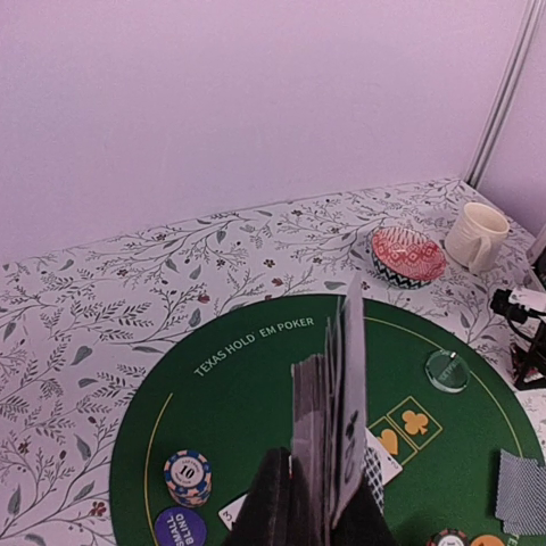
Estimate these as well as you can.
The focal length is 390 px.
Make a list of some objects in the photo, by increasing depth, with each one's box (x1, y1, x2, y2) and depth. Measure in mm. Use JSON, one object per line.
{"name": "poker chip", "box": [154, 506, 207, 546], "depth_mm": 277}
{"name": "poker chip", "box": [164, 450, 212, 507], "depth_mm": 283}
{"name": "clear glass", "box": [424, 349, 471, 394], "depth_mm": 455}
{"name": "white mug", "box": [445, 202, 510, 274], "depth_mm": 594}
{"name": "red patterned bowl", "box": [372, 226, 446, 289], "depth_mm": 599}

